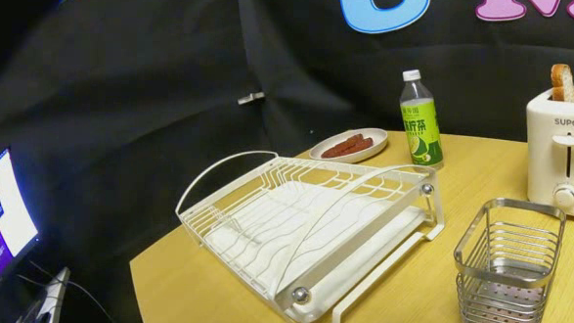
Are the camera and pixel (540, 248) separated by more than 11 centimetres?
[A] No [B] Yes
B
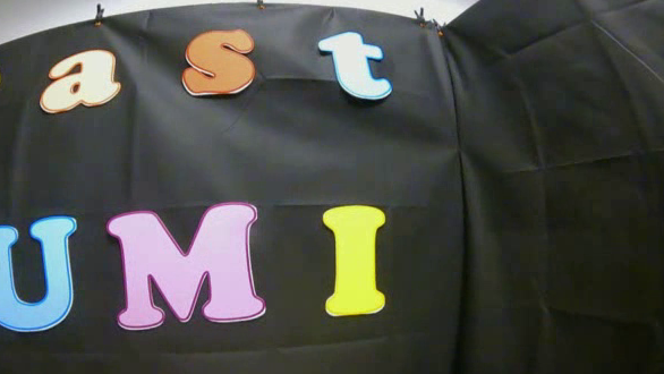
Are the camera and pixel (447, 210) separated by more than 50 centimetres?
[A] Yes [B] No
A
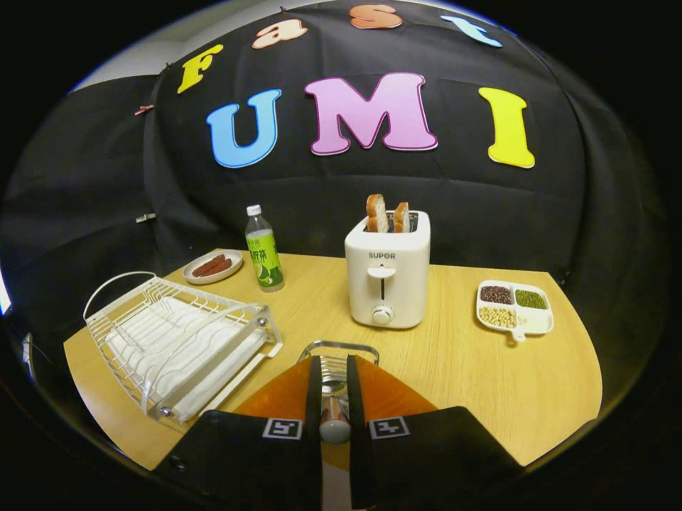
Are the camera and pixel (386, 327) separated by more than 20 centimetres?
[A] Yes [B] No
A
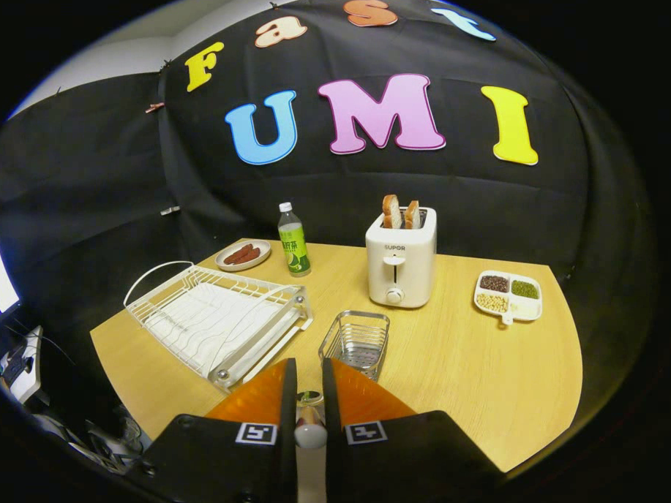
Are the camera and pixel (141, 210) separated by more than 40 centimetres?
[A] Yes [B] No
A
